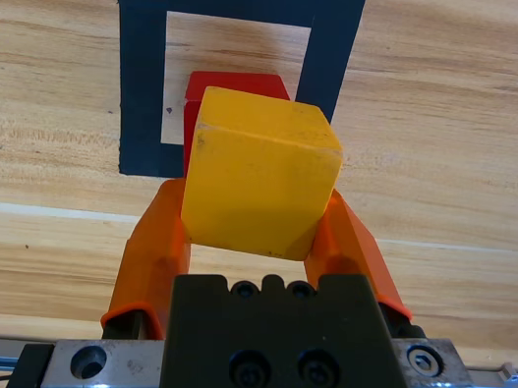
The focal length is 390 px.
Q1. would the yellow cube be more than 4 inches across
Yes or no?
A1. no

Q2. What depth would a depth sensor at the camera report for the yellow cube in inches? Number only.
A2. 4

